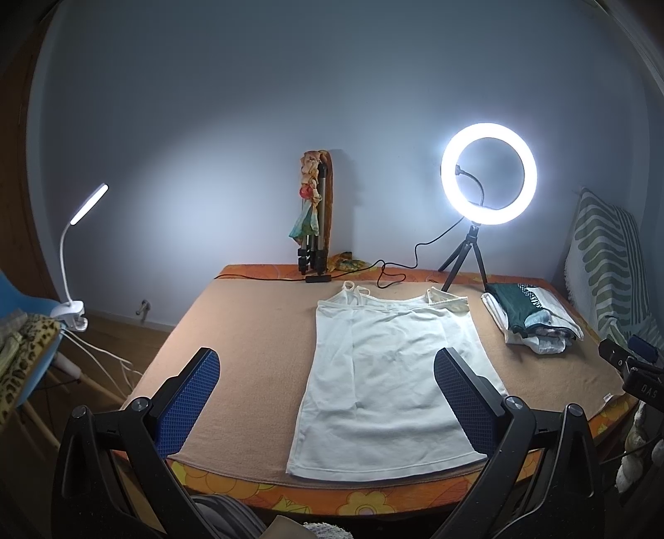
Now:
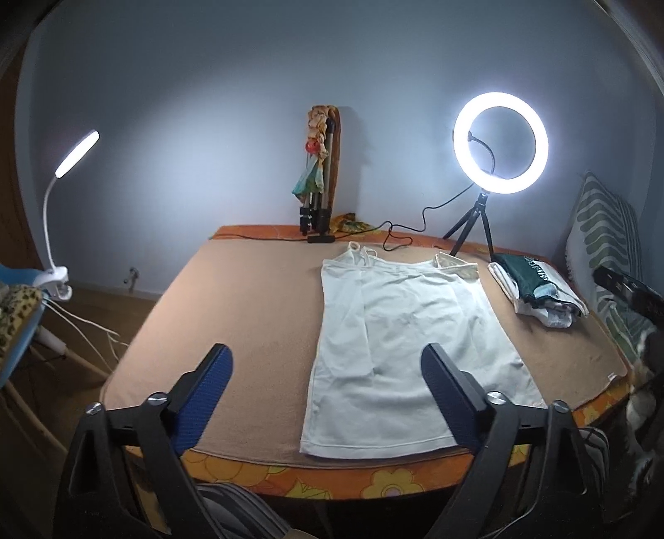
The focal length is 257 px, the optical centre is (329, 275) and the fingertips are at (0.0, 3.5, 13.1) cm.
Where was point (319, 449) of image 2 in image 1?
[302, 471]
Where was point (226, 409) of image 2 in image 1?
[226, 434]
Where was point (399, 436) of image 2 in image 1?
[374, 463]
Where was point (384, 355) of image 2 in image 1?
[367, 391]
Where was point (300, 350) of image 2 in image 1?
[291, 386]
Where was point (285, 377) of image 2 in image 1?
[278, 409]
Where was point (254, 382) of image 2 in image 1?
[251, 412]
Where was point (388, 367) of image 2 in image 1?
[370, 401]
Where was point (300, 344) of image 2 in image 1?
[292, 380]
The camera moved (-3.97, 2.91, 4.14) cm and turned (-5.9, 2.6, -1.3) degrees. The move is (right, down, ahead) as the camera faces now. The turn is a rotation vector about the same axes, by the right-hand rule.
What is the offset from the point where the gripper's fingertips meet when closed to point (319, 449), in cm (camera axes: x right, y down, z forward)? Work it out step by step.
Same point in image 1: (302, 471)
Lens distortion: too large to triangulate
Depth ~ 23.2 cm
Right of the camera ~ -1.1 cm
Down from the camera ~ 18.9 cm
Offset = (right, down, depth) - fingertips = (-1.1, 18.9, 23.2) - (0.0, 3.5, 13.1) = (-1.1, 15.4, 10.1) cm
Between the fingers? no
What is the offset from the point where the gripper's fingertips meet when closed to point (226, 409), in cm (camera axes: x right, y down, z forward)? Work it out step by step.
Same point in image 1: (226, 434)
Lens distortion: too large to triangulate
Depth ~ 26.4 cm
Right of the camera ~ -12.6 cm
Down from the camera ~ 16.3 cm
Offset = (right, down, depth) - fingertips = (-12.6, 16.3, 26.4) - (0.0, 3.5, 13.1) = (-12.6, 12.8, 13.3) cm
Between the fingers? no
